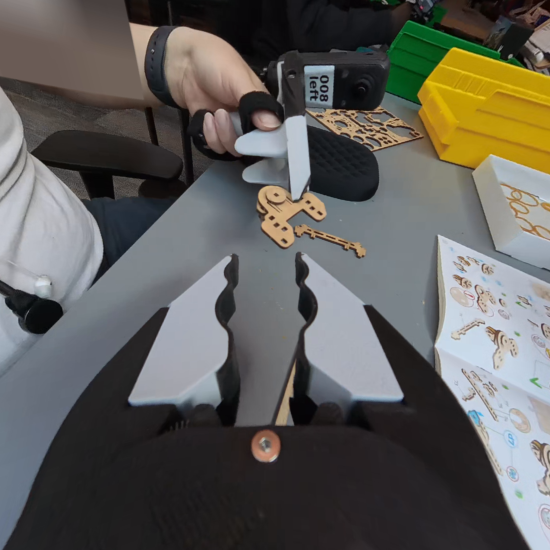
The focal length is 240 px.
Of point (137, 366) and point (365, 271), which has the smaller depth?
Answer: Point (137, 366).
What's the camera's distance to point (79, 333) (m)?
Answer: About 0.157 meters.
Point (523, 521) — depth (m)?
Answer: About 0.145 meters.
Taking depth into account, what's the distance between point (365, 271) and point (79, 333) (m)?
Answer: About 0.235 meters.
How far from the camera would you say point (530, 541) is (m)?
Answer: About 0.141 meters.
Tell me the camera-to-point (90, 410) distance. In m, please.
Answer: About 0.059 meters.
